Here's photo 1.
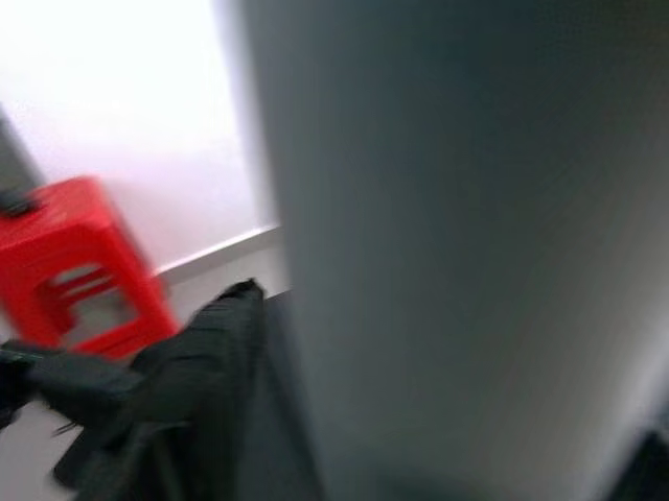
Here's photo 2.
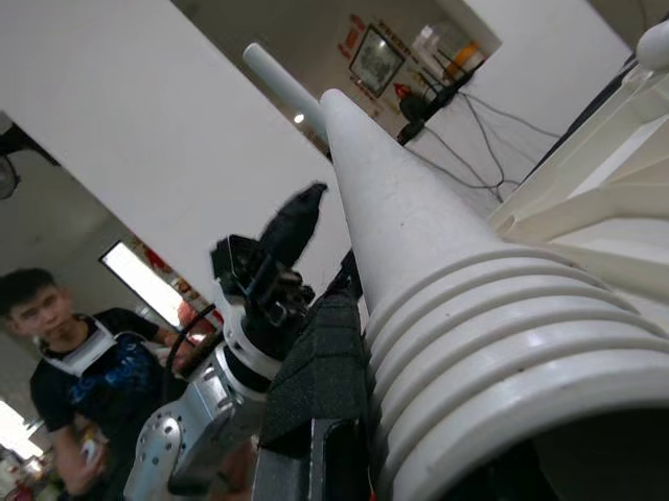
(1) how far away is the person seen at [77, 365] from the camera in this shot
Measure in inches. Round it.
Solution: 44 inches
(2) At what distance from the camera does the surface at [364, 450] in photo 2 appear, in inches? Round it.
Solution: 3 inches
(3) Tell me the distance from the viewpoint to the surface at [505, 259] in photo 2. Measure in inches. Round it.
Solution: 3 inches
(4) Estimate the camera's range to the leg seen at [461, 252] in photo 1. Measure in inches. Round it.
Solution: 2 inches
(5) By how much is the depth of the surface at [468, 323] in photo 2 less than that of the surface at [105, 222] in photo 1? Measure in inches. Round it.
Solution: 30 inches
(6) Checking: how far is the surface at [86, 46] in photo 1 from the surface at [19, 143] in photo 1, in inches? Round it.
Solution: 10 inches
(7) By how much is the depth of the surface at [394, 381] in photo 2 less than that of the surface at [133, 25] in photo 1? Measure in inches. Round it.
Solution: 31 inches
